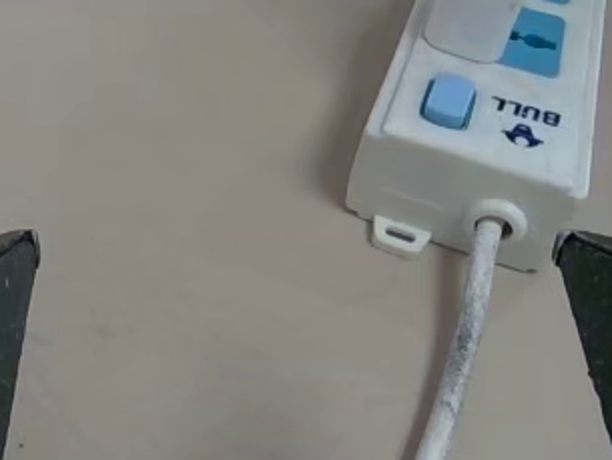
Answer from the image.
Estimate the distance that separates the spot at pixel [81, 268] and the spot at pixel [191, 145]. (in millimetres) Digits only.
55
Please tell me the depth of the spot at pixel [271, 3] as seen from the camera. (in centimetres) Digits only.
28.8
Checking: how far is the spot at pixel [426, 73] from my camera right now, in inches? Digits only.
8.7
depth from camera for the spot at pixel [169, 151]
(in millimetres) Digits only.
233
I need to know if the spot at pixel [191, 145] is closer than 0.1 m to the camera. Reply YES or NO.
NO.
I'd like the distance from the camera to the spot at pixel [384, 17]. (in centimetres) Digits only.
29.3
